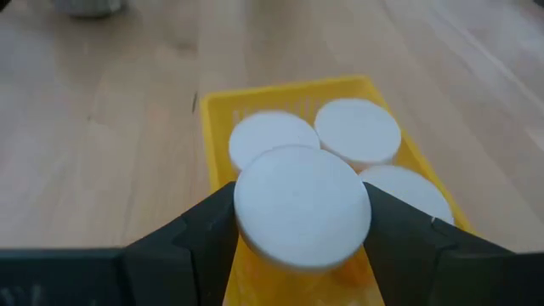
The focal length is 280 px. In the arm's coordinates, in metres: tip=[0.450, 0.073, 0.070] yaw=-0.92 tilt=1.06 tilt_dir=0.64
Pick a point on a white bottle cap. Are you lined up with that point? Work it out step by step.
White bottle cap: at (270, 130)
Going straight down, the gripper lands at: (297, 198)
Offset right in the picture ≈ -0.011 m
Offset up in the picture ≈ 0.042 m
Picture right, in the arm's axes = (cos(yaw), sin(yaw)) = (cos(-0.92), sin(-0.92)) = (0.606, -0.796)
Picture up, in the arm's axes = (-sin(yaw), cos(yaw)) = (0.796, 0.606)
Move = offset right × picture right + offset up × picture up = -0.011 × (0.606, -0.796) + 0.042 × (0.796, 0.606) = (0.027, 0.034) m
New position = tip + move = (0.450, 0.073) + (0.027, 0.034) = (0.477, 0.107) m
Length of the move = √(0.027² + 0.034²) = 0.043 m
Lined up (within 0.02 m)? 0.043 ≥ 0.02, so no
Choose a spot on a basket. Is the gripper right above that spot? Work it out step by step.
Basket: at (299, 98)
Going straight down, the gripper lands at: (297, 198)
Offset right in the picture ≈ 0.009 m
Offset up in the picture ≈ 0.090 m
Picture right, in the arm's axes = (cos(yaw), sin(yaw)) = (cos(-0.92), sin(-0.92)) = (0.606, -0.796)
Picture up, in the arm's axes = (-sin(yaw), cos(yaw)) = (0.796, 0.606)
Move = offset right × picture right + offset up × picture up = 0.009 × (0.606, -0.796) + 0.090 × (0.796, 0.606) = (0.077, 0.047) m
New position = tip + move = (0.450, 0.073) + (0.077, 0.047) = (0.527, 0.120) m
Length of the move = √(0.077² + 0.047²) = 0.090 m
Lined up (within 0.02 m)? 0.090 ≥ 0.02, so no
